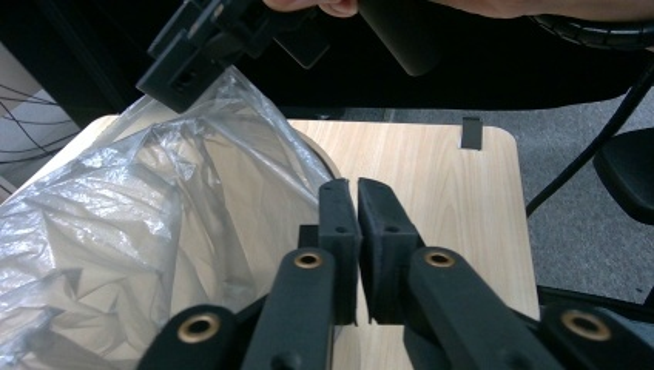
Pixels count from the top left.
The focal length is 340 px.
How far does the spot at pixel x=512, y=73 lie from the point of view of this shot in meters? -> ~1.000 m
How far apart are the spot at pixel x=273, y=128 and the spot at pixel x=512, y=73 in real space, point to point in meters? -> ~1.055 m
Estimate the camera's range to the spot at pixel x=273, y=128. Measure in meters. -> ~0.184 m
